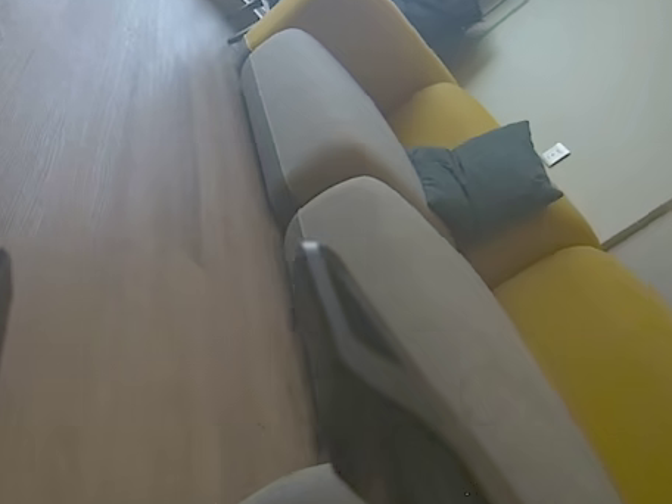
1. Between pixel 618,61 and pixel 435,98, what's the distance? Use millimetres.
The distance is about 648 millimetres.
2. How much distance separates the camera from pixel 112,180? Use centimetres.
138.0 centimetres, roughly.
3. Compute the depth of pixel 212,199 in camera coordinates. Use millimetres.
That's 1768 millimetres.
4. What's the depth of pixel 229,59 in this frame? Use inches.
Maybe 110.8 inches.
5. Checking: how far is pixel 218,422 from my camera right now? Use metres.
I'd estimate 1.192 metres.
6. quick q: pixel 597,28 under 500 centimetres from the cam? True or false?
true
